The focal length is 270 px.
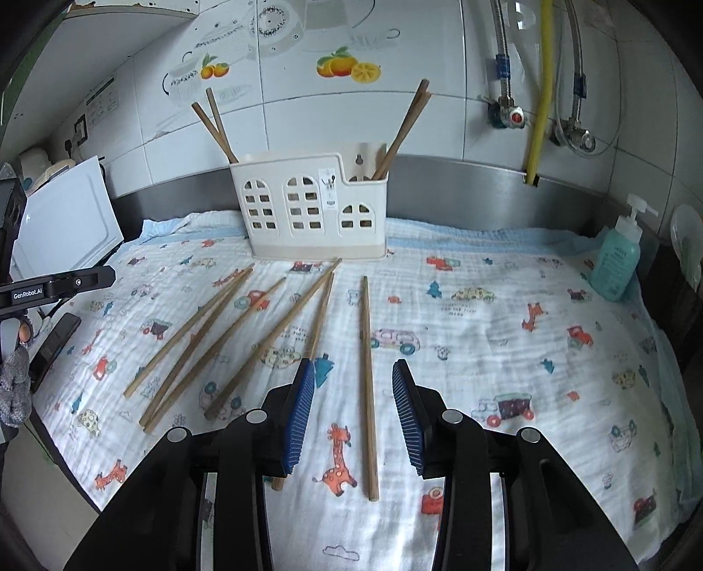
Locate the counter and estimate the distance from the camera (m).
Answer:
(440, 176), 0.373 m

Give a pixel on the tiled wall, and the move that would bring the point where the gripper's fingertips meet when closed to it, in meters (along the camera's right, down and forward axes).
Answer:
(396, 110), offset (0.069, -0.327, 0.211)

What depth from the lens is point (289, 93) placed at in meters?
0.339

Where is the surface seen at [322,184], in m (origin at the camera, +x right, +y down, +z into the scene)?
(-0.031, -0.127, 0.282)

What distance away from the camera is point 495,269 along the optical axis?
1.049ft

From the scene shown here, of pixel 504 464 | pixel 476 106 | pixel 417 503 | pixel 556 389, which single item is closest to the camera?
pixel 504 464

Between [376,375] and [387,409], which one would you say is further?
[376,375]

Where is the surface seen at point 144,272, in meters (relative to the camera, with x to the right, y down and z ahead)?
(-0.359, -0.045, 0.370)

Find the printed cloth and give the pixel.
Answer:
(505, 334)

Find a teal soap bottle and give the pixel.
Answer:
(617,259)

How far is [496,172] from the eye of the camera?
347mm

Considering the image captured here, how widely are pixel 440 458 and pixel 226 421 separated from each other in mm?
179

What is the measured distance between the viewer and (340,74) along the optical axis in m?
0.311

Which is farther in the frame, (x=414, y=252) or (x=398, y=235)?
(x=398, y=235)

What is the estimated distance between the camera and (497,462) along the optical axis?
0.201 feet

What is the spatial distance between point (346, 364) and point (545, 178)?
427 millimetres

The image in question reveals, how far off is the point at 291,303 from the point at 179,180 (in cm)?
40.9

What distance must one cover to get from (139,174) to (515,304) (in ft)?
2.585

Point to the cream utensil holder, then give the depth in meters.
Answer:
(314,209), 0.305 meters

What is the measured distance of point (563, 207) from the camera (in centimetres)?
34.8

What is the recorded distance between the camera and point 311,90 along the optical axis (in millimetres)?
334

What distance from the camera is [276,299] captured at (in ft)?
0.974

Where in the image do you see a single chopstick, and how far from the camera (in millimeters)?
(368, 382), 208 millimeters
